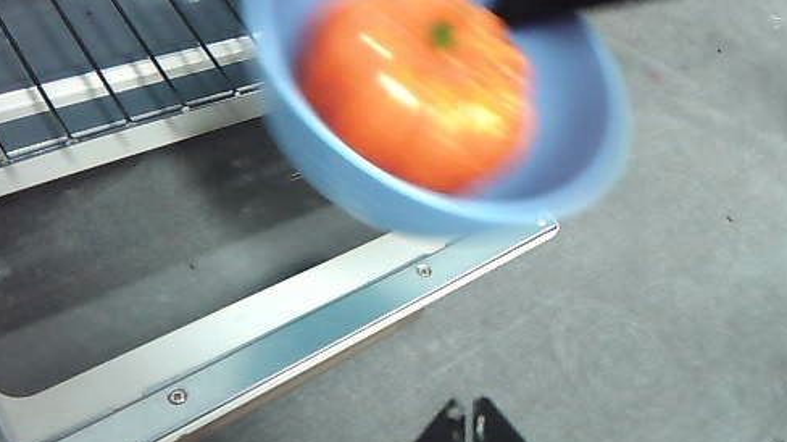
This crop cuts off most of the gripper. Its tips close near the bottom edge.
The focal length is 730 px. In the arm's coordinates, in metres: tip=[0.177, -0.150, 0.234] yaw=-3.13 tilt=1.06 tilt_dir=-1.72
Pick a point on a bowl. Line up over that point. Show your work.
Bowl: pixel (587, 165)
Going straight down, the gripper lands: below the image
Offset right in the image ~ 0.063 m
Offset up in the image ~ 0.138 m
Image right, in the arm's axes = (cos(yaw), sin(yaw)) = (cos(-3.13), sin(-3.13)) = (-1.000, -0.012)
Image up, in the arm's axes = (-sin(yaw), cos(yaw)) = (0.012, -1.000)
Move = offset right * image right + offset up * image up = 0.063 * (-1.000, -0.012) + 0.138 * (0.012, -1.000) = (-0.061, -0.139) m
New position = tip + move = (0.177, -0.150) + (-0.061, -0.139) = (0.116, -0.289) m
Length of the move = sqrt((-0.061)**2 + (-0.139)**2) = 0.152 m
Already lined up (within 0.02 m)? 0.152 >= 0.02, so no
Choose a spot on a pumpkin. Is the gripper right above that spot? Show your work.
Pumpkin: pixel (418, 76)
Going straight down, the gripper lands: below the image
Offset right in the image ~ -0.005 m
Offset up in the image ~ 0.146 m
Image right, in the arm's axes = (cos(yaw), sin(yaw)) = (cos(-3.13), sin(-3.13)) = (-1.000, -0.012)
Image up, in the arm's axes = (-sin(yaw), cos(yaw)) = (0.012, -1.000)
Move = offset right * image right + offset up * image up = -0.005 * (-1.000, -0.012) + 0.146 * (0.012, -1.000) = (0.007, -0.146) m
New position = tip + move = (0.177, -0.150) + (0.007, -0.146) = (0.184, -0.296) m
Length of the move = sqrt(0.007**2 + (-0.146)**2) = 0.146 m
Lined up (within 0.02 m)? 0.146 >= 0.02, so no
